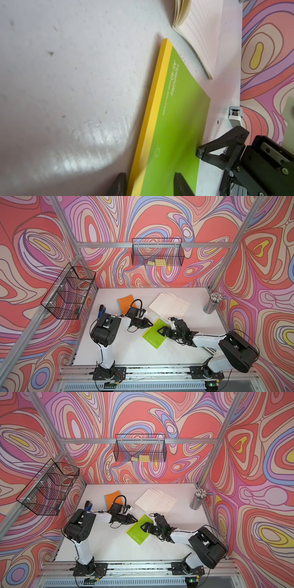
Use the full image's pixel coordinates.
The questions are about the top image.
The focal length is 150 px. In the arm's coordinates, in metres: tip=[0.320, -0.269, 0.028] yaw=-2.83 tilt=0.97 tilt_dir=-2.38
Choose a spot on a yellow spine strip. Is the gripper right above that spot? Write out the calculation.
Yellow spine strip: pixel (153, 109)
Where the gripper would land: (138, 176)
Offset right in the image ≈ 0.017 m
Offset up in the image ≈ 0.042 m
Image right, in the arm's axes = (cos(yaw), sin(yaw)) = (cos(-2.83), sin(-2.83)) = (-0.952, -0.307)
Image up, in the arm's axes = (-sin(yaw), cos(yaw)) = (0.307, -0.952)
Move = offset right × image right + offset up × image up = 0.017 × (-0.952, -0.307) + 0.042 × (0.307, -0.952) = (-0.003, -0.045) m
Target = tip + move = (0.320, -0.269) + (-0.003, -0.045) = (0.317, -0.314) m
Distance to move = √((-0.003)² + (-0.045)²) = 0.045 m
Lined up (within 0.02 m)? 0.045 ≥ 0.02, so no
